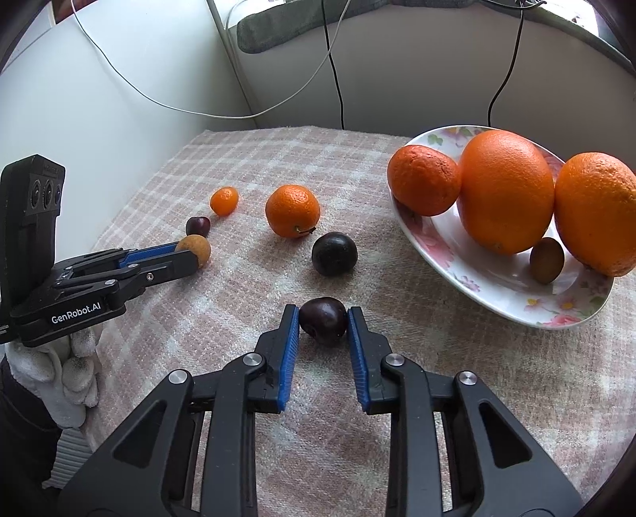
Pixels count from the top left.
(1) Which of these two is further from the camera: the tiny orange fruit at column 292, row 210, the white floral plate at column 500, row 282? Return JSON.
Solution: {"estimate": "tiny orange fruit"}
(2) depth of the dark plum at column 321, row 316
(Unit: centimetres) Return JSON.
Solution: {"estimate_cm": 11.3}
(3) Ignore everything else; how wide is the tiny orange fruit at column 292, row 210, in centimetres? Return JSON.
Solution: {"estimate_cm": 3.7}
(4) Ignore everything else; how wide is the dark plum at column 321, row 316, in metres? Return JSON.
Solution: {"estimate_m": 0.024}
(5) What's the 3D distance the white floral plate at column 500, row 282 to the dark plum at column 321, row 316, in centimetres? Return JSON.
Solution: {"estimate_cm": 9.5}
